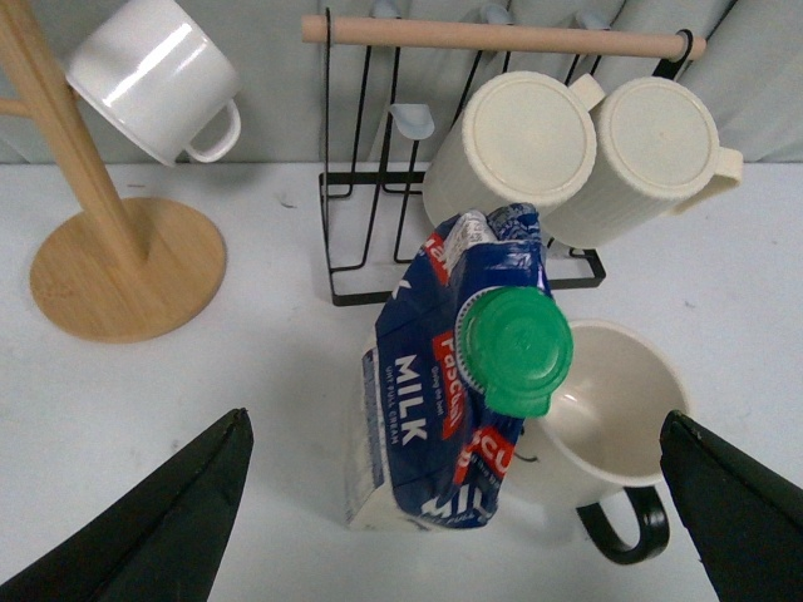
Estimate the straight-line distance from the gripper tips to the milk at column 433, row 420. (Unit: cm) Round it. 9 cm
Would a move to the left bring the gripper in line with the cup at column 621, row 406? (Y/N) N
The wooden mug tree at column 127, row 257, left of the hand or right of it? left
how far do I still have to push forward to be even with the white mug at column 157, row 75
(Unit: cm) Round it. 20 cm
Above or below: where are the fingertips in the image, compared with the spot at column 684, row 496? above
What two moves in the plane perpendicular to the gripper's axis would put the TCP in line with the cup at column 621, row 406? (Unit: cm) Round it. right: 13 cm, down: 15 cm
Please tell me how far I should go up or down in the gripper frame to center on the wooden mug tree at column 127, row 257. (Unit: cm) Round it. down: 7 cm
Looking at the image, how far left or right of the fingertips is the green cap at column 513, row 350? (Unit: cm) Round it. right: 2 cm
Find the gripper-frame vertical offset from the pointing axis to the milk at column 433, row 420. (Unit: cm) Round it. down: 6 cm
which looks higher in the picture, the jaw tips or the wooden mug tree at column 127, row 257 the wooden mug tree at column 127, row 257
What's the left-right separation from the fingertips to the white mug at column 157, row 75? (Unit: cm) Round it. left: 13 cm
